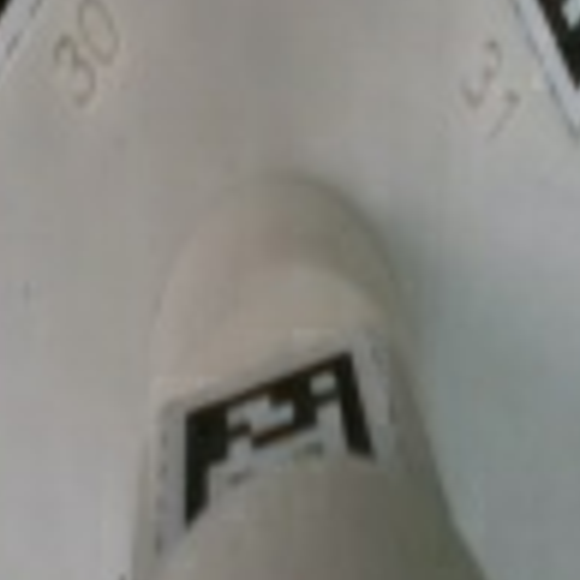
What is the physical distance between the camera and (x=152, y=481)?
0.356ft

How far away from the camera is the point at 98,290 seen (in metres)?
0.15

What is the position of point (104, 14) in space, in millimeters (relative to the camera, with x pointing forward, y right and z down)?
(142, -28, -23)

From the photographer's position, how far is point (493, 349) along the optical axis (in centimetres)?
15.4

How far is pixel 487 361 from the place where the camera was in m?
0.15

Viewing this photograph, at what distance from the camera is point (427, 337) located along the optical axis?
153 millimetres

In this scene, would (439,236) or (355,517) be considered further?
(439,236)

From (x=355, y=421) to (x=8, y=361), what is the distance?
7.0 cm

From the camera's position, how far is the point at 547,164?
0.488 ft

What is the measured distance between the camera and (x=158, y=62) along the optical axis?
0.472ft

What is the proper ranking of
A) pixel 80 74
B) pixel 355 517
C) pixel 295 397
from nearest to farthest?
1. pixel 355 517
2. pixel 295 397
3. pixel 80 74

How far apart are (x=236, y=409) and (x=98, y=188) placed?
4.5 cm

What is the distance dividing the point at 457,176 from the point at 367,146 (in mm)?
15

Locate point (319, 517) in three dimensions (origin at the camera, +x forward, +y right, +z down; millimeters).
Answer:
(84, 3, 11)

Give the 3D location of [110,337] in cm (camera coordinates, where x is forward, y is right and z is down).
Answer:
(15.1, -2.9, 0.4)

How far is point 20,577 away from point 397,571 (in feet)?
0.31

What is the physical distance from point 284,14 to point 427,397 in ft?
0.14

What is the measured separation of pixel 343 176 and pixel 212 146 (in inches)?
0.81

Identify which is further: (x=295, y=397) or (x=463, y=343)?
(x=463, y=343)

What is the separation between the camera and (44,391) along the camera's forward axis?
0.15 metres

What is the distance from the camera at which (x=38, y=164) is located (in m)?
0.14

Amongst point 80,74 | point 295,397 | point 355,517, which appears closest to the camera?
point 355,517
